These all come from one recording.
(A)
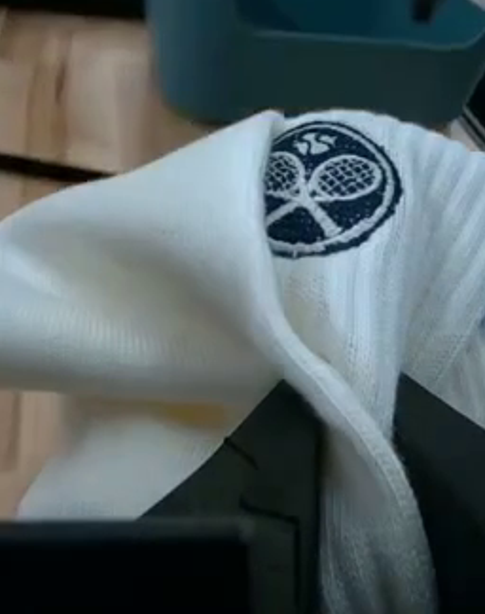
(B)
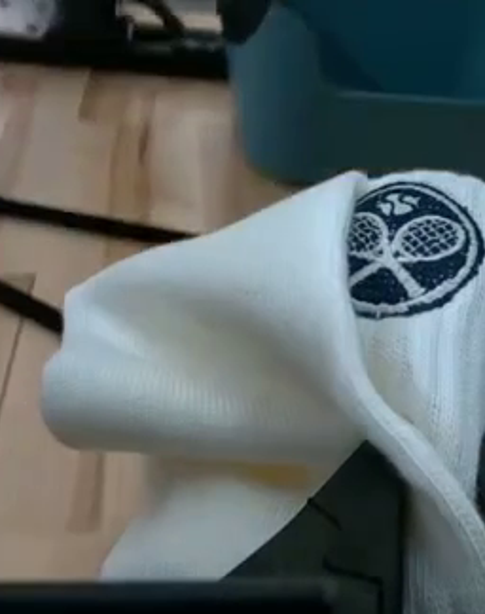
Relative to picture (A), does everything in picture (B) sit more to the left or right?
right
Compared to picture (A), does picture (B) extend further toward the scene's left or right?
left
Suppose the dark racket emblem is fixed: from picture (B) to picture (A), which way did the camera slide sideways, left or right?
right
